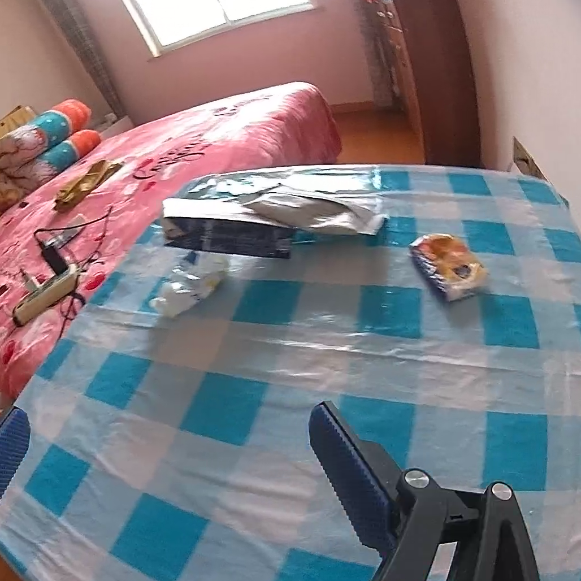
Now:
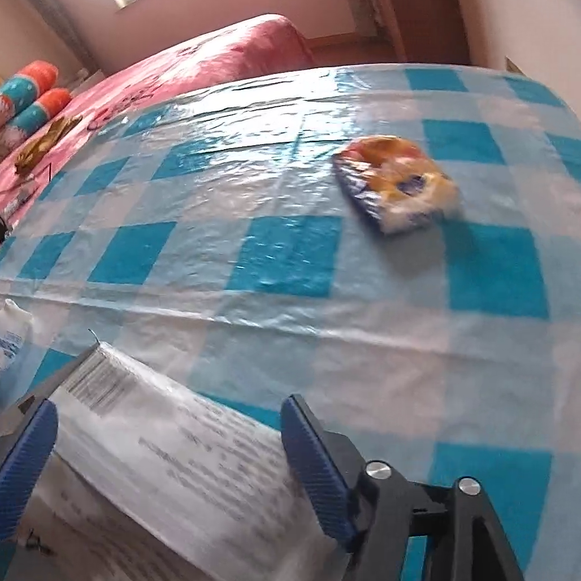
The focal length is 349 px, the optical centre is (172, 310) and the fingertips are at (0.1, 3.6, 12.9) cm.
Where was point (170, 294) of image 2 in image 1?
[313, 333]
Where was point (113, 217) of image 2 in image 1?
[234, 271]
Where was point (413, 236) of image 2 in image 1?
[463, 302]
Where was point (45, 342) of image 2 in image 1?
[201, 365]
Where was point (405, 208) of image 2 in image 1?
[460, 285]
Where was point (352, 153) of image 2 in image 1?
[425, 246]
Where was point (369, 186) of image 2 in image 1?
[438, 271]
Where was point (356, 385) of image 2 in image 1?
[442, 386]
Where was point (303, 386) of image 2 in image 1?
[414, 388]
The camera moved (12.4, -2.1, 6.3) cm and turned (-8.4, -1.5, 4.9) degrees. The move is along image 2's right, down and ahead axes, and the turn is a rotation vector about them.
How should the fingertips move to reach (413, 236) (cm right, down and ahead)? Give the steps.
In image 1: (463, 302)
Lens distortion: too large to triangulate
Depth by eye ≈ 14.1 cm
Right of the camera ≈ 12.1 cm
Down from the camera ≈ -3.7 cm
Offset = (right, down, depth) - fingertips = (12.1, -3.7, 14.1) - (0.1, 3.6, 12.9) = (12.0, -7.3, 1.2) cm
Would closing now pinch that exact spot? no
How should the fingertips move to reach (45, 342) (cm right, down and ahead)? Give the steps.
In image 1: (201, 365)
Lens distortion: small
Corrected for the turn = (201, 365) rotated by (8.4, 1.5, -4.9) degrees = (212, 310)
Shift in x = 212 - 45 = 167 px
Pixels from centre = 212 - 172 = 40 px
Depth = (focal length · move right - pixels from centre · move ahead) / shift = (349 · 12.4 - 40 · 6.3) / 167 = (4327.6 - 252) / 167 = 4075.6 / 167 = 24.4 cm
Right of the camera ≈ -9.3 cm
Down from the camera ≈ 2.3 cm
Offset = (right, down, depth) - fingertips = (-9.3, 2.3, 24.4) - (0.1, 3.6, 12.9) = (-9.4, -1.3, 11.5) cm
Would closing now pinch that exact spot? no
